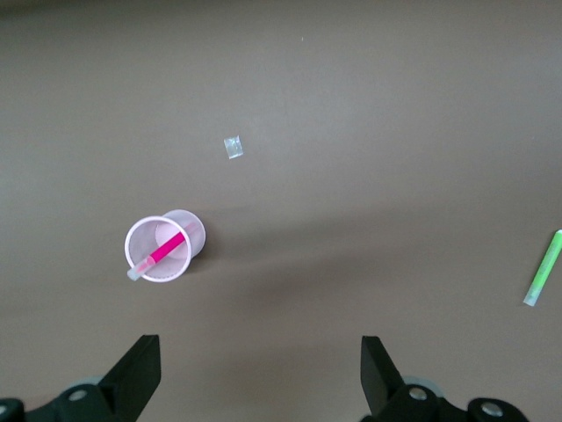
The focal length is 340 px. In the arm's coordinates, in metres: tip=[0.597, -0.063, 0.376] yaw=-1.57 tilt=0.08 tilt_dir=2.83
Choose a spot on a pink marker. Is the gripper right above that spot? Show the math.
Pink marker: at (139, 270)
Where the gripper would land: (283, 215)
Gap right in the picture ≈ -0.190 m
Gap up in the picture ≈ -0.054 m
Picture right, in the arm's axes = (cos(yaw), sin(yaw)) = (cos(-1.57), sin(-1.57)) = (0.001, -1.000)
Picture up, in the arm's axes = (-sin(yaw), cos(yaw)) = (1.000, 0.001)
Move = gap right × picture right + gap up × picture up = -0.190 × (0.001, -1.000) + (-0.054) × (1.000, 0.001) = (-0.054, 0.190) m
New position = tip + move = (0.597, -0.063) + (-0.054, 0.190) = (0.543, 0.127) m
Length of the move = √((-0.054)² + 0.190²) = 0.198 m
Lined up (within 0.02 m)? 0.198 ≥ 0.02, so no
